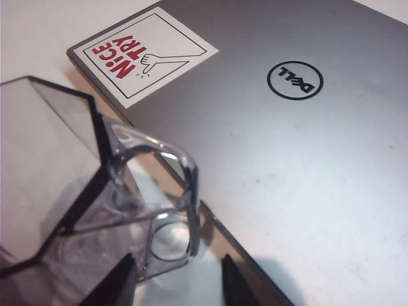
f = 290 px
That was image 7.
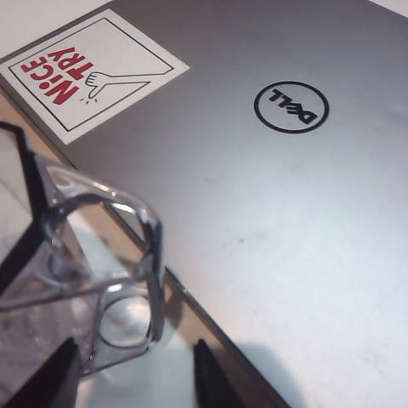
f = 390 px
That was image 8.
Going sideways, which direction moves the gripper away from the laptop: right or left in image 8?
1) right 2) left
2)

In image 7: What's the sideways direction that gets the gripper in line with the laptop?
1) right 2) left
1)

